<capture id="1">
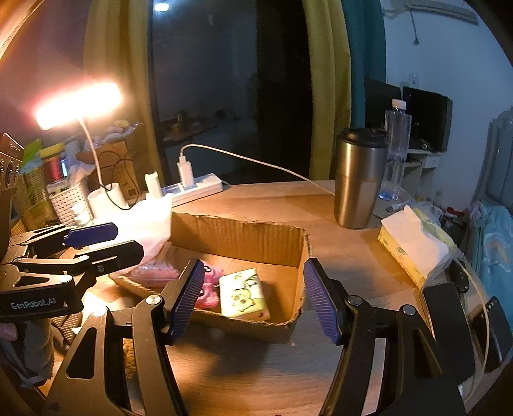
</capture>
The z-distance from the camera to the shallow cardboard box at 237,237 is 264 millimeters.
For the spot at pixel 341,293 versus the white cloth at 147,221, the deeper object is the white cloth at 147,221.
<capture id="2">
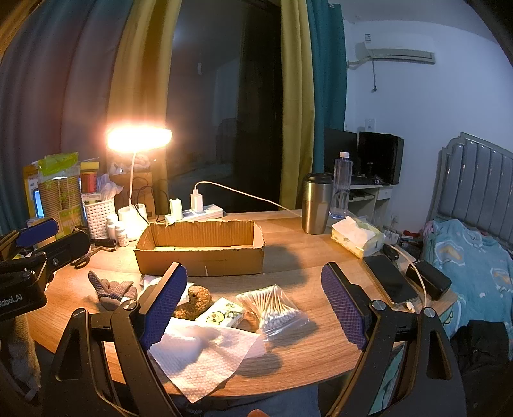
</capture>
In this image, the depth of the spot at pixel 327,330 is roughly 247 millimeters.
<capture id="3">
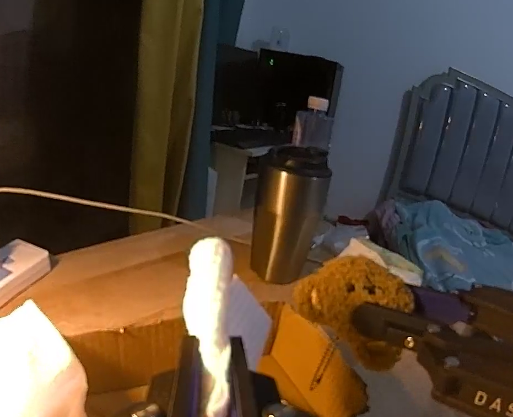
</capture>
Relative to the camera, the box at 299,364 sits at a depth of 277 millimeters.
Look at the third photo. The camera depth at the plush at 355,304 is 178 millimeters.
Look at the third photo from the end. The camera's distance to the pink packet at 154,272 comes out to 224 millimeters.
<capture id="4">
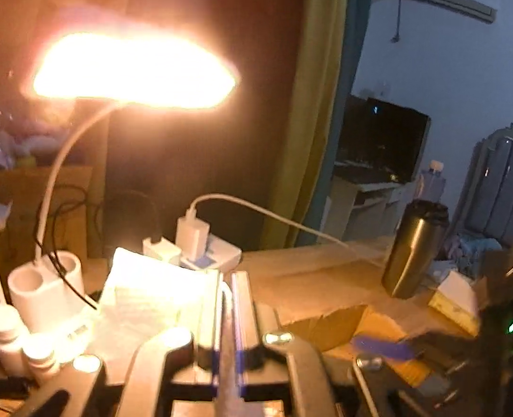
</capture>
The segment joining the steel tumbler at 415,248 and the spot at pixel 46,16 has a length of 661 millimeters.
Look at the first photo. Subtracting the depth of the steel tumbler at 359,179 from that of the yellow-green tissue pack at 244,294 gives -72 millimeters.
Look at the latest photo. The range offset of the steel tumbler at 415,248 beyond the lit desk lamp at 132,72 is 311 millimeters.
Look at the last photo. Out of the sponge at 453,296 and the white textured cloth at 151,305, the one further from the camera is the sponge.
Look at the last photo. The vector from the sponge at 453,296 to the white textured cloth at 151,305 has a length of 503 millimeters.
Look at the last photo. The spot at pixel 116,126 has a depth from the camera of 623 millimeters.
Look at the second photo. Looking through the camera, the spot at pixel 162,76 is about 547 millimeters away.
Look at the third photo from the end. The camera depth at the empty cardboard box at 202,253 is 341 millimeters.
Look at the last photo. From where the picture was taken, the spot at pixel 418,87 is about 1740 millimeters away.
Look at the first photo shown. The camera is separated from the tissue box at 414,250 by 197 millimeters.
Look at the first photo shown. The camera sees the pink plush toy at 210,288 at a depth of 218 millimeters.
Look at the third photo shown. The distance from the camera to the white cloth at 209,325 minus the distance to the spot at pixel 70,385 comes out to -57 millimeters.
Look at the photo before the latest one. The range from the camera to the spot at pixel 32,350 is 166 millimeters.
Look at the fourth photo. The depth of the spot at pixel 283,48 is 895 millimeters.
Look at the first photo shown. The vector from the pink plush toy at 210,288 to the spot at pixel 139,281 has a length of 96 millimeters.
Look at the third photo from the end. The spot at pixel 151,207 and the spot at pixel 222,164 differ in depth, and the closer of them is the spot at pixel 151,207.
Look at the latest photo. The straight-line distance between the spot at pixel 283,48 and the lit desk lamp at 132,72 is 929 millimeters.
